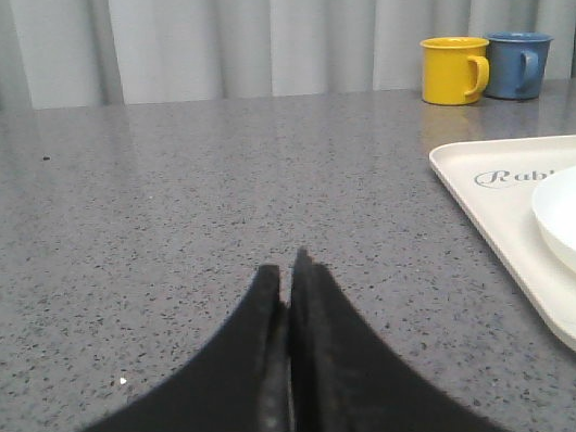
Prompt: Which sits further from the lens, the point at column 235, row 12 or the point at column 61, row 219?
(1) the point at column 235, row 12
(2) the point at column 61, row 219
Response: 1

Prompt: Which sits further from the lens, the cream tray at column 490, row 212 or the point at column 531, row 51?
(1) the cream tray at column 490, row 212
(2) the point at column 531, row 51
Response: 2

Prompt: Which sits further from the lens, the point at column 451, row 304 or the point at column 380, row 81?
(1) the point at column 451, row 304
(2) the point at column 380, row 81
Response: 2

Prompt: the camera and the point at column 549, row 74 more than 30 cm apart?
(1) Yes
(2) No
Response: 1

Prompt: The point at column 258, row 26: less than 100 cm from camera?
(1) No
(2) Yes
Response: 2

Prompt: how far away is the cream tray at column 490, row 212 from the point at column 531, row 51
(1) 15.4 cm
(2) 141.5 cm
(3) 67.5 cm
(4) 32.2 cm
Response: 4

